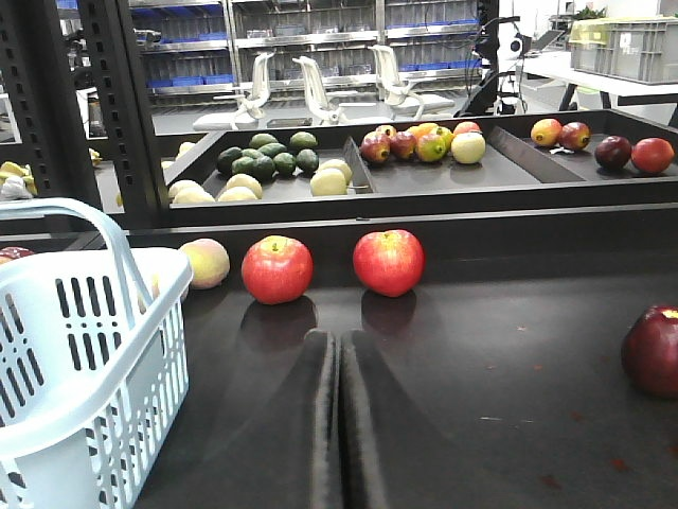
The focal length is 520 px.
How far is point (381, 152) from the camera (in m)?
1.329
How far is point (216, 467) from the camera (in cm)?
6.6
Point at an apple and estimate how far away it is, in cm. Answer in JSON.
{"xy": [277, 269], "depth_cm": 68.6}
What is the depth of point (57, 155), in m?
0.826
